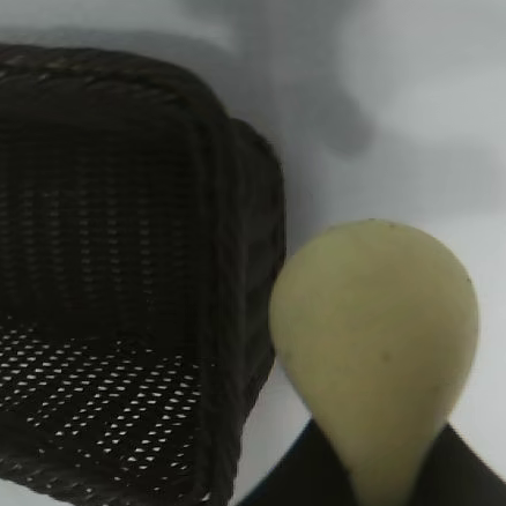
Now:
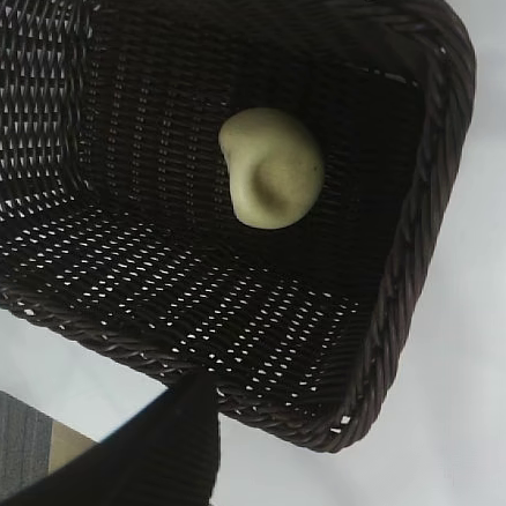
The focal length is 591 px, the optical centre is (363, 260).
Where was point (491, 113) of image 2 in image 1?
[438, 130]
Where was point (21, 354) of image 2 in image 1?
out of view
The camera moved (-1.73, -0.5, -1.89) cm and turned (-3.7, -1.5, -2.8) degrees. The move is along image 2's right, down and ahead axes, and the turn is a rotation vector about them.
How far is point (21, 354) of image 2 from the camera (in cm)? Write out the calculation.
Match in image 1: out of view, so can't triangulate
Depth ≈ 49.4 cm
